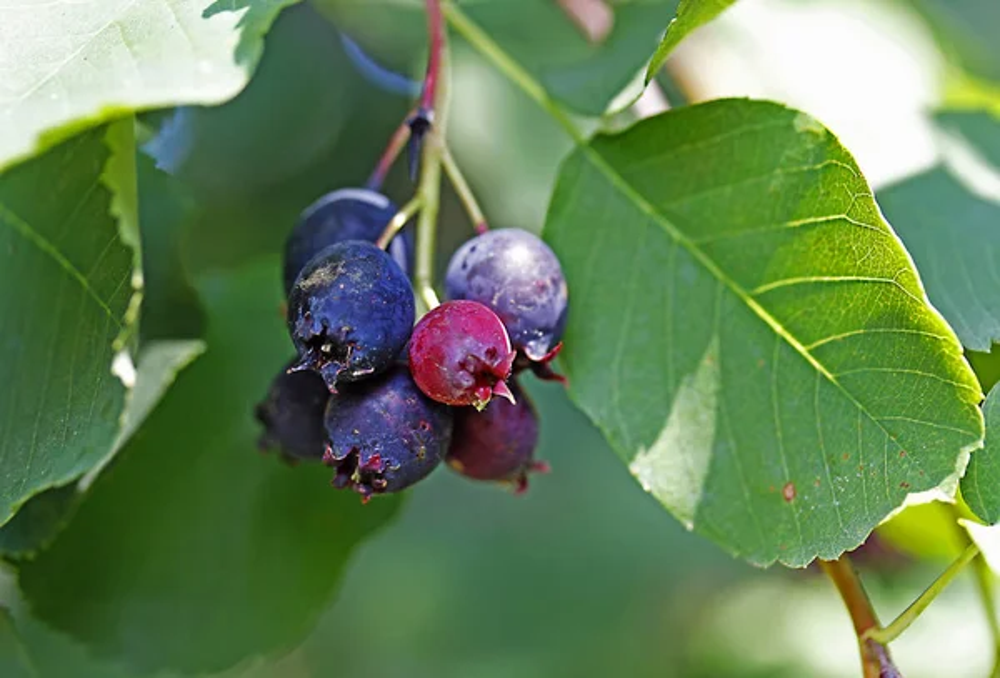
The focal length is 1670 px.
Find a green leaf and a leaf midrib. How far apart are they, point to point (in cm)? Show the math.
Green leaf: at (755, 330), depth ~ 13.3 cm
Leaf midrib: at (734, 284), depth ~ 13.4 cm
Gap in the image plane ~ 0.4 cm
Depth gap = 13.4 - 13.3 = 0.1 cm
Straight-line distance = sqrt(gap in the image plane**2 + depth gap**2) = sqrt(0.4**2 + 0.1**2) = 0.4 cm
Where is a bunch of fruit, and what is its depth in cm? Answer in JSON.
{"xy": [407, 365], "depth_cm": 12.3}
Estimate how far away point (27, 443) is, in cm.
12.2
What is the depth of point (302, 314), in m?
0.119
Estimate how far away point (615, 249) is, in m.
0.139
